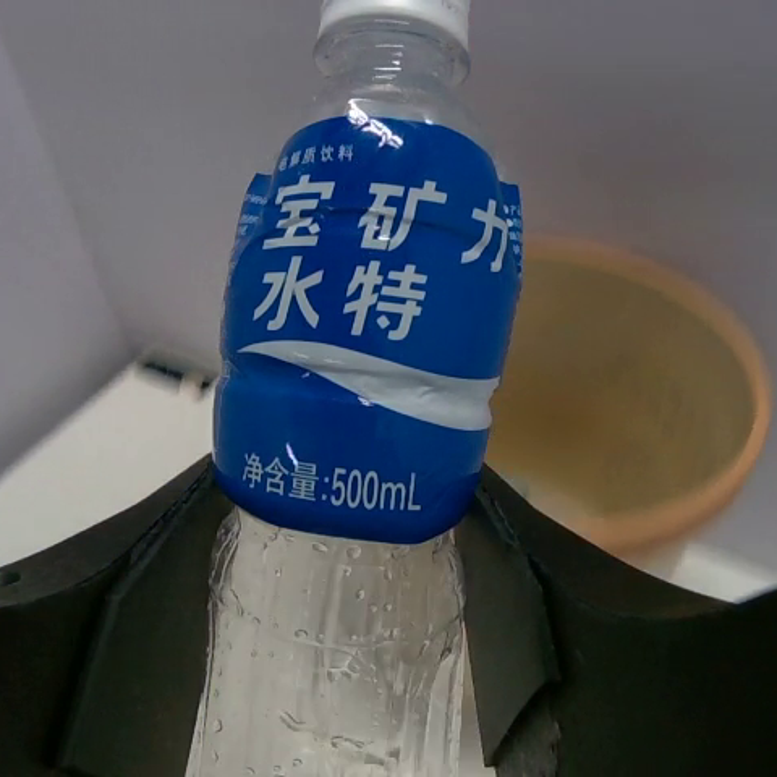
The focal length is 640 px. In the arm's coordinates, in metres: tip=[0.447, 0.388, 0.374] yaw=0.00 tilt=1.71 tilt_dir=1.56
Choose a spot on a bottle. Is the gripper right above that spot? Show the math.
Bottle: pixel (376, 259)
Where the gripper would land: (344, 468)
Gap right in the picture ≈ 0.012 m
Gap up in the picture ≈ -0.008 m (measured in the arm's xy plane; from this camera angle, the point appears above the landing spot)
Picture right, in the arm's axes = (cos(yaw), sin(yaw)) = (cos(0.00), sin(0.00)) = (1.000, 0.000)
Picture up, in the arm's axes = (-sin(yaw), cos(yaw)) = (0.000, 1.000)
Move = gap right × picture right + gap up × picture up = 0.012 × (1.000, 0.000) + (-0.008) × (0.000, 1.000) = (0.012, -0.008) m
Goal = tip + move = (0.447, 0.388) + (0.012, -0.008) = (0.459, 0.380) m
Distance to move = √(0.012² + (-0.008)²) = 0.014 m
Lined up (within 0.02 m)? 0.014 < 0.02, so yes
